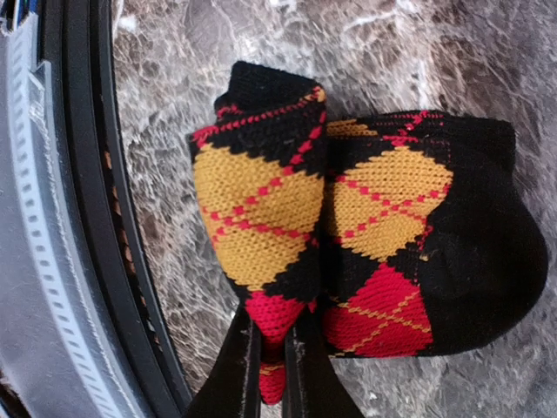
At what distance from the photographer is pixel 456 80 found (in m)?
0.08

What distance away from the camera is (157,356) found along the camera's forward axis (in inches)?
5.88

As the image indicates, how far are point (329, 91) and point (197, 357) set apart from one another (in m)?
0.14

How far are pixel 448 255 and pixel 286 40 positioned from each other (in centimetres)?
8.7

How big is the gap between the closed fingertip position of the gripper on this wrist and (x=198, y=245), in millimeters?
53

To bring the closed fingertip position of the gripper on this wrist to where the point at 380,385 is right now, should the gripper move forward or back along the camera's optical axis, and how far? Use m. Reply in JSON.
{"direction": "forward", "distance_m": 0.025}

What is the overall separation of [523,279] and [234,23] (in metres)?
0.13

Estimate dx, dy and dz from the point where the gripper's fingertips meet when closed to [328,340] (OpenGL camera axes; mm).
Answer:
(18, -12, -8)

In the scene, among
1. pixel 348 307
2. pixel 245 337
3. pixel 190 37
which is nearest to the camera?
pixel 245 337

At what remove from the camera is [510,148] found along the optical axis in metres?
0.07

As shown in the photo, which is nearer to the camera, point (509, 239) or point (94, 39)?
point (509, 239)

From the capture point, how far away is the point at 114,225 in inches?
5.50

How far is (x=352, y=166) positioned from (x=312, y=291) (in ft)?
0.11

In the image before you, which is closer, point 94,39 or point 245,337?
point 245,337

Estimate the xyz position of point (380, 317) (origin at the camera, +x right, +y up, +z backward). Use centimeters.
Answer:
(3.4, -3.3, -8.2)

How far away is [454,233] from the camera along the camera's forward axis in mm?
72

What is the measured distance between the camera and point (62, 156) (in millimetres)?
142

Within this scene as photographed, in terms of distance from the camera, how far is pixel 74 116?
0.14 meters

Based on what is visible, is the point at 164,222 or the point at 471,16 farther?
the point at 164,222

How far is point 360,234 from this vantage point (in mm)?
77

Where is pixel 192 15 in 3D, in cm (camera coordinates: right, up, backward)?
(-3.2, 8.0, -10.2)

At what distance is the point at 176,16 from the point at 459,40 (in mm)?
110

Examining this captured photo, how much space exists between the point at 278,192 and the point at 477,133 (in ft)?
0.20

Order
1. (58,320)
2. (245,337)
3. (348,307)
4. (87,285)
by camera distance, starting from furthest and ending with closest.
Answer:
1. (58,320)
2. (87,285)
3. (348,307)
4. (245,337)

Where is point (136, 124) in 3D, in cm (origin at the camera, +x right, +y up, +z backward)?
(-6.0, 3.8, -12.1)

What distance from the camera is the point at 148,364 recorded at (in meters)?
0.15

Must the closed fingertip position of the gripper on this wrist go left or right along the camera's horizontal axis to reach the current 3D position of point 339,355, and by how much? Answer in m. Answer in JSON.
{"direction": "right", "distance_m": 0.022}
